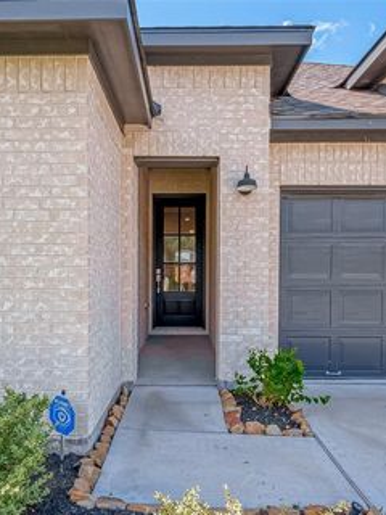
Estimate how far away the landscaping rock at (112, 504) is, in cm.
275.4
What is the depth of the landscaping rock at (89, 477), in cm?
310.5
